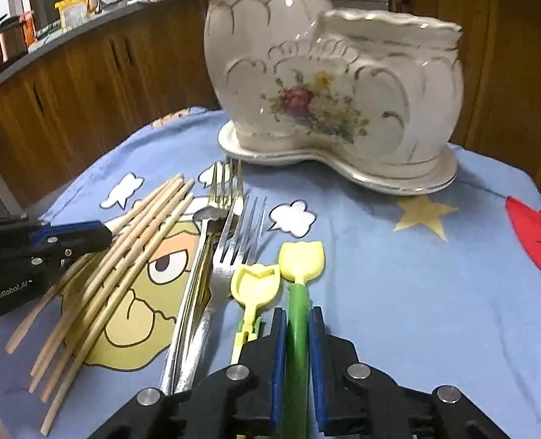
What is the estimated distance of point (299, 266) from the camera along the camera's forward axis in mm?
145

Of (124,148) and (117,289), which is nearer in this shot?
(117,289)

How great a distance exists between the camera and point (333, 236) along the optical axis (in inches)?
6.45

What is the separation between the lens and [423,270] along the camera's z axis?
0.450 feet

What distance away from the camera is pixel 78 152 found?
1.134 meters

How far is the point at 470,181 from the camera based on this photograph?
18.0 cm

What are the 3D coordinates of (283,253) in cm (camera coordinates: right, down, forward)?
(0.7, 1.8, 15.5)

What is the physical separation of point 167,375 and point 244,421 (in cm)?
6.5

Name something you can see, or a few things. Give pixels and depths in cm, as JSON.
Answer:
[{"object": "spoon", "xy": [209, 213], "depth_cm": 18.5}, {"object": "yellow utensil", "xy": [254, 288], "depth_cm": 14.0}, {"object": "cream ceramic holder", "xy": [332, 83], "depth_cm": 14.1}, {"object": "green utensil", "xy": [298, 296], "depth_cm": 12.9}]

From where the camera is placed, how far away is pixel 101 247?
17.7 centimetres

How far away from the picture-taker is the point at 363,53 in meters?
0.121

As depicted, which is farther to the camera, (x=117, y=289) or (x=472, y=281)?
(x=117, y=289)

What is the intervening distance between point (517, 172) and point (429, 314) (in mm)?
196

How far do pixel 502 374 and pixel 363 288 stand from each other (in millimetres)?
87

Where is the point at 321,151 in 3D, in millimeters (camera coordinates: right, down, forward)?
(34, -46, 189)

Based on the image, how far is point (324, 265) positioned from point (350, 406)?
0.301 feet

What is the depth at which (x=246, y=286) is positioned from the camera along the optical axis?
142mm

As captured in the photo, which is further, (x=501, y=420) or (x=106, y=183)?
(x=106, y=183)
